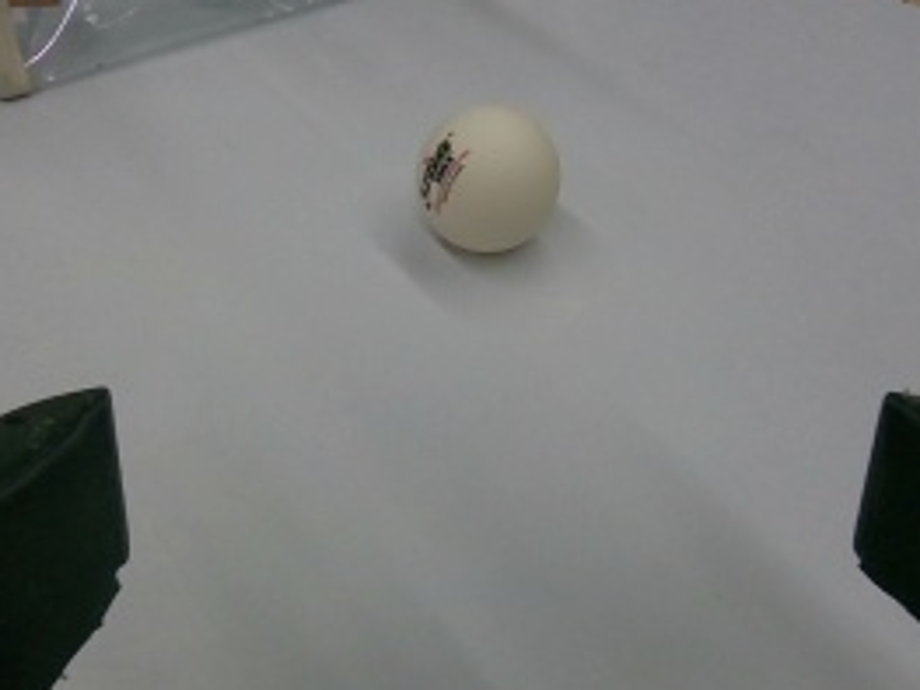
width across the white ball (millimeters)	37
